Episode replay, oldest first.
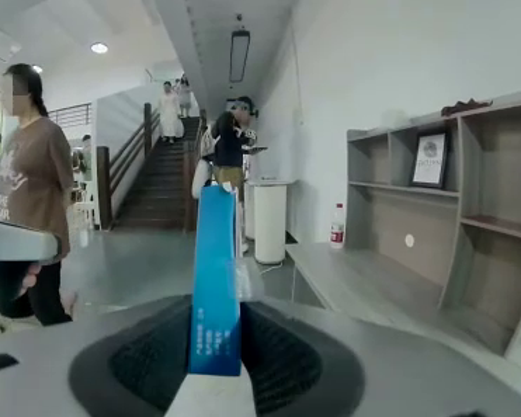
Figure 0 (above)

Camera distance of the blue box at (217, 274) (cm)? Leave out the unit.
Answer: 10
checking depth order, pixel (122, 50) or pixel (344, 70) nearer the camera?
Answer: pixel (344, 70)
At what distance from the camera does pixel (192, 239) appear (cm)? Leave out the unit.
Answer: 250
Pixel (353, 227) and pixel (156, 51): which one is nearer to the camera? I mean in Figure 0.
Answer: pixel (353, 227)
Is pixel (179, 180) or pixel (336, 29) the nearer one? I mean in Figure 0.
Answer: pixel (336, 29)
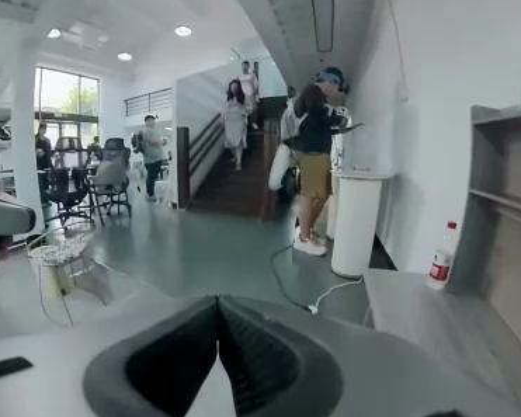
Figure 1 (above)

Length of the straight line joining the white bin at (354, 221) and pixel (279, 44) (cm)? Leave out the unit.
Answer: 258
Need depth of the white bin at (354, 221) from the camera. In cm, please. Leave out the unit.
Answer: 145
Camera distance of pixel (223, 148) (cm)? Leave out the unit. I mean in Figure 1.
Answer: 411
